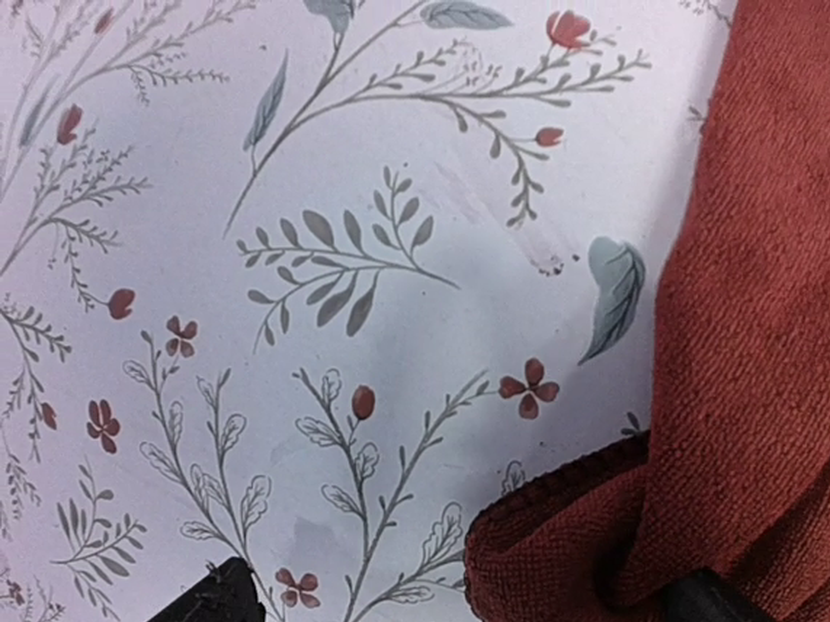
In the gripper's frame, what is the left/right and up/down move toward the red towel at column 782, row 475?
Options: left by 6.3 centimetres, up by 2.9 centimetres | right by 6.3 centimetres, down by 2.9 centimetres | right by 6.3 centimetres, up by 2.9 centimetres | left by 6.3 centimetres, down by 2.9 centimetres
right by 6.3 centimetres, up by 2.9 centimetres
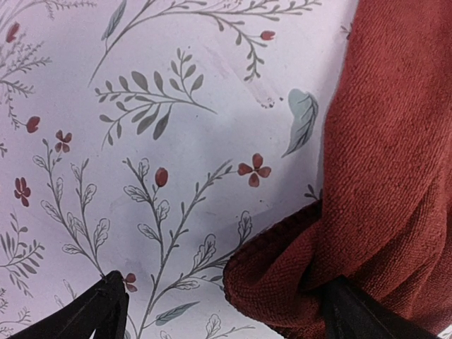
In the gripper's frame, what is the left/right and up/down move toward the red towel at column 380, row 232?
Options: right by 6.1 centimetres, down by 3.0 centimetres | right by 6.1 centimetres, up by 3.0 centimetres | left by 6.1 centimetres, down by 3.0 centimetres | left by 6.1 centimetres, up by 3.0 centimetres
right by 6.1 centimetres, up by 3.0 centimetres
